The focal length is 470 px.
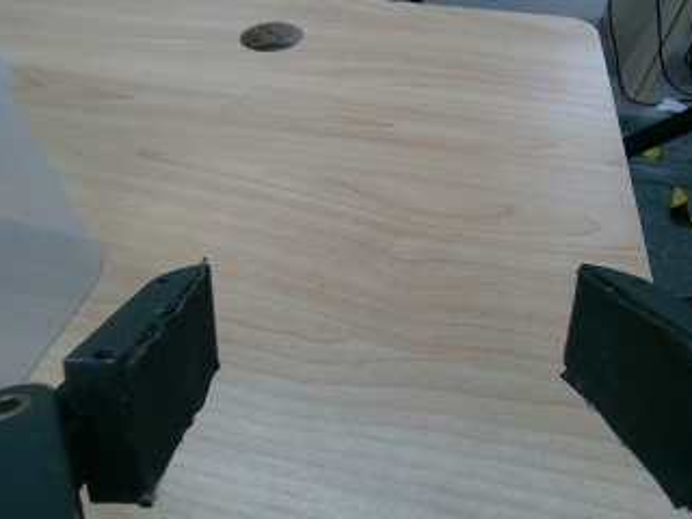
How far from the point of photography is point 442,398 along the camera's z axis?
0.581 ft

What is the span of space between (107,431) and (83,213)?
214mm

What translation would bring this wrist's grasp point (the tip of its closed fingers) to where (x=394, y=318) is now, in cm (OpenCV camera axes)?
(1.1, 1.9, 8.8)

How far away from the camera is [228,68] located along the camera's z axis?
0.34 m

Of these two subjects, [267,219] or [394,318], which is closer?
[394,318]

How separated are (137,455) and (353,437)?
0.372 feet

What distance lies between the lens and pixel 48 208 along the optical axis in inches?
7.24

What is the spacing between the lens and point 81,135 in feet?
0.95

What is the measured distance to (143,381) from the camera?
2.67 inches

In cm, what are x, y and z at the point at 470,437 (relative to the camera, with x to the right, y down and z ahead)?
(4.5, 6.4, 16.8)

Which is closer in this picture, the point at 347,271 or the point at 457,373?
the point at 457,373

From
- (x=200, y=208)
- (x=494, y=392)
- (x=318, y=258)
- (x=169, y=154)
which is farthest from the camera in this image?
(x=169, y=154)

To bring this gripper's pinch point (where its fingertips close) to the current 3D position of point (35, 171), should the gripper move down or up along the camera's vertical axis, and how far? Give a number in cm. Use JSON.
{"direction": "up", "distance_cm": 3.9}

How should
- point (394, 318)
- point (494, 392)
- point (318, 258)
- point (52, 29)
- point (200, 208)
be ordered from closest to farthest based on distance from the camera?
point (494, 392) < point (394, 318) < point (318, 258) < point (200, 208) < point (52, 29)

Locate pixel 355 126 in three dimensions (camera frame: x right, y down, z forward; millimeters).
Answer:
(6, -82, 290)

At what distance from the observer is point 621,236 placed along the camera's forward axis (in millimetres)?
229

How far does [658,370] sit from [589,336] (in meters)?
0.02

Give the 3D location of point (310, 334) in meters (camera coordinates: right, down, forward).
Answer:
(-0.015, 0.031, 0.196)

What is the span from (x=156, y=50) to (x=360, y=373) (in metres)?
0.31

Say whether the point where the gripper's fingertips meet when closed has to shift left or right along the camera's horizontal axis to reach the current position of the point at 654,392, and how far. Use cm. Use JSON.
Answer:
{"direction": "right", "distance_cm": 3.8}

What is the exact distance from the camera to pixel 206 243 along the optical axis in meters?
0.23

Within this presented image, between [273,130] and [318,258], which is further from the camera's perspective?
[273,130]

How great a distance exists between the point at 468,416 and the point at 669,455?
0.352 ft

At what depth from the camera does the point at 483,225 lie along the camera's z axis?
0.23 metres

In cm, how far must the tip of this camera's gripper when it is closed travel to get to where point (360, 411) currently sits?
8.0

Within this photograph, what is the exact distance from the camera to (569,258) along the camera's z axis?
0.22 metres
